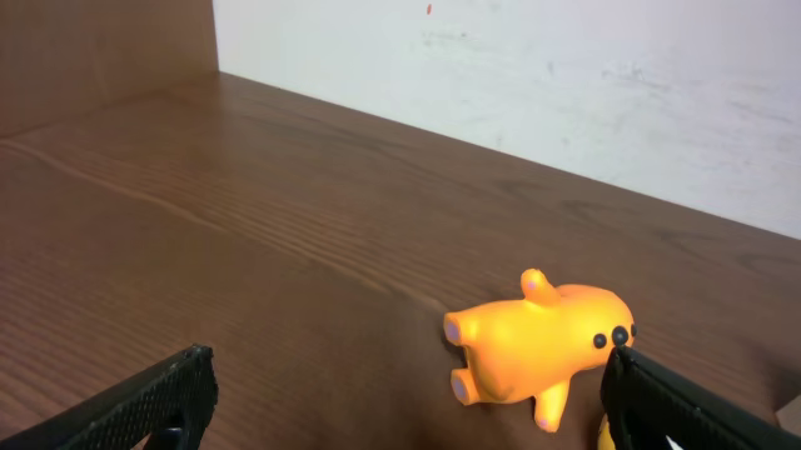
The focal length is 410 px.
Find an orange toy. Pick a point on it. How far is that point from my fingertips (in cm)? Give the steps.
Where the fingertips would meet: pixel (399, 369), depth ≈ 9.5 cm
Orange toy: pixel (538, 338), depth ≈ 24.5 cm
Ahead = object depth - fingertip depth = 24.5 - 9.5 = 15.0 cm
Right of the fingertips ≈ 8.2 cm
Down from the fingertips ≈ 3.4 cm
Total distance = √(ahead² + right² + down²) = √(15.0² + 8.2² + 3.4²) = 17.4 cm
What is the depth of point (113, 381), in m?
0.246
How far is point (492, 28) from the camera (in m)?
0.529
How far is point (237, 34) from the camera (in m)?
0.654
